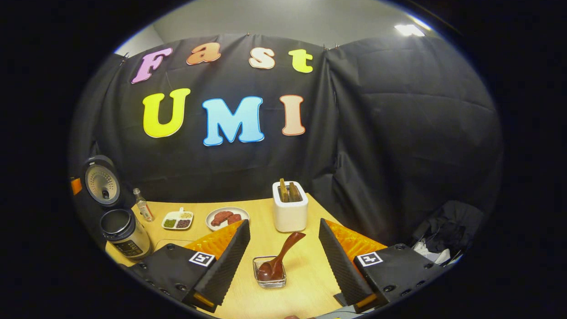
Operator: Locate a white box with one point.
Robot: (290, 212)
Operator: What is the depth value of pixel (260, 102)? Round it.
Robot: 0.84 m
Operator: Checking: how far is pixel (387, 209) from pixel (192, 189)? Round it.
Robot: 1.21 m
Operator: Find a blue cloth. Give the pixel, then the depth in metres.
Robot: There isn't a blue cloth in this view.
